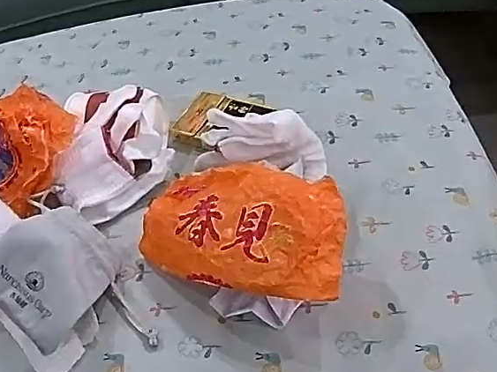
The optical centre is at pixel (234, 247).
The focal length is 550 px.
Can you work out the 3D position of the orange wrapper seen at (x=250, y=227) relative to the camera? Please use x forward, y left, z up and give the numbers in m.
0.312, -0.006, 0.001

